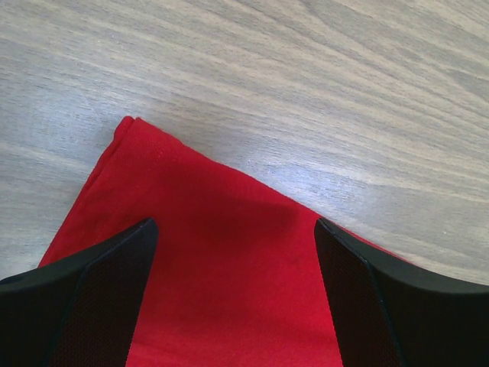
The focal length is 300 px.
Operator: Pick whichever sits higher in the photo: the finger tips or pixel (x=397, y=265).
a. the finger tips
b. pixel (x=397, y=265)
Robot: a
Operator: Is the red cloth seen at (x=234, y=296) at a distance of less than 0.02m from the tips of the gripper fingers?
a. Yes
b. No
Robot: b
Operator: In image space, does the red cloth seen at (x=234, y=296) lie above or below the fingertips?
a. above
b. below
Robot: b
